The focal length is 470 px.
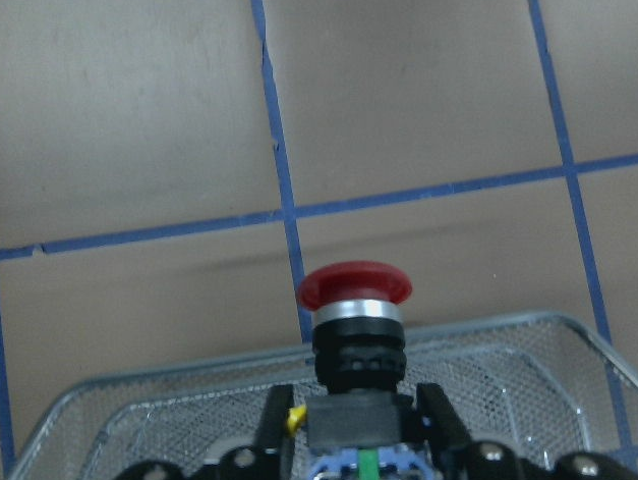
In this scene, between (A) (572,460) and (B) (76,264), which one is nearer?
(A) (572,460)

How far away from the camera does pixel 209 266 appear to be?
37.8 cm

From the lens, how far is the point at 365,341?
0.14 metres

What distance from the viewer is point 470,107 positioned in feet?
1.31

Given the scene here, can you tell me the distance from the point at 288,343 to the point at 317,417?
0.24m

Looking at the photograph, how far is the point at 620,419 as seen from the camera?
377 mm

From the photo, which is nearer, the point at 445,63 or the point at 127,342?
the point at 127,342

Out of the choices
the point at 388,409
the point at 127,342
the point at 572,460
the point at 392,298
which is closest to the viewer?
the point at 572,460

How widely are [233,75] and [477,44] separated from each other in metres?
0.21

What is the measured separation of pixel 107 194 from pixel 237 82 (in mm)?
140

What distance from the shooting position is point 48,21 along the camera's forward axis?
0.39 metres

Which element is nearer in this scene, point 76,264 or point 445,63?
point 76,264

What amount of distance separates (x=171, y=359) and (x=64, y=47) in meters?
0.27

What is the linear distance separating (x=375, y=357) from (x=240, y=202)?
10.53 inches

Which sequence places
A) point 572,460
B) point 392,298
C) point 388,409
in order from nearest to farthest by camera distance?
1. point 572,460
2. point 388,409
3. point 392,298

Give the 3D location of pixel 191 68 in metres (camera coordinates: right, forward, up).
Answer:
(-0.106, 0.395, 0.142)

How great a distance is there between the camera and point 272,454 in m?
0.11

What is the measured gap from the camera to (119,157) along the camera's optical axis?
384mm

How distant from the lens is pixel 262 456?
0.368 feet

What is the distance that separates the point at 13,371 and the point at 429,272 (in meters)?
0.34

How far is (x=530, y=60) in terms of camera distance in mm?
408

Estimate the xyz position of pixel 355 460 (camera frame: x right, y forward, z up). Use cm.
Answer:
(0.9, 12.2, -5.7)

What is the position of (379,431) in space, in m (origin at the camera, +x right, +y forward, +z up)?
(0.016, 0.125, -0.051)
